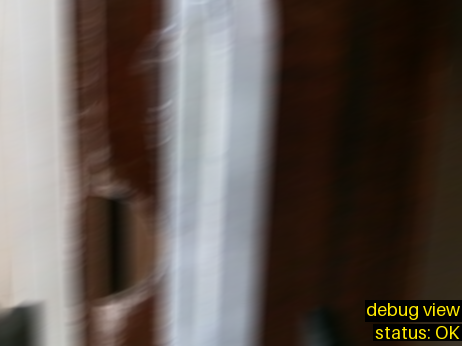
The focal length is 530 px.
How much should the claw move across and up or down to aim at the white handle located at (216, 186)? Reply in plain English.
Roughly 1.5 cm to the right and 3.9 cm up.
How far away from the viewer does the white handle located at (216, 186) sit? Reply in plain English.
Around 14.2 cm.
